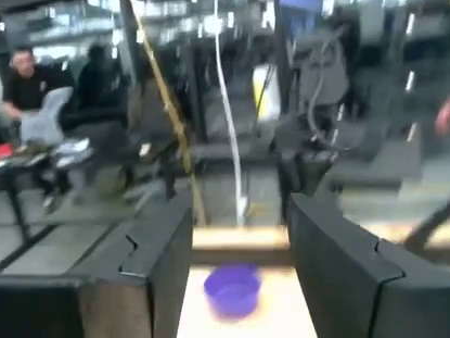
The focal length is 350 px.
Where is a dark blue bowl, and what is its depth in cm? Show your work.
Location: (232, 289)
Opposite edges: (204, 291), (259, 291)
Size in the image = 259 - 204 = 55 px
Real size ≈ 11.4 cm
Distance = focal length × real size / size in the image = 350 × 11.4 / 55 = 72.5 cm
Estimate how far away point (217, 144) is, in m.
1.331
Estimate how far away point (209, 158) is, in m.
1.235
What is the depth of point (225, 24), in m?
3.199
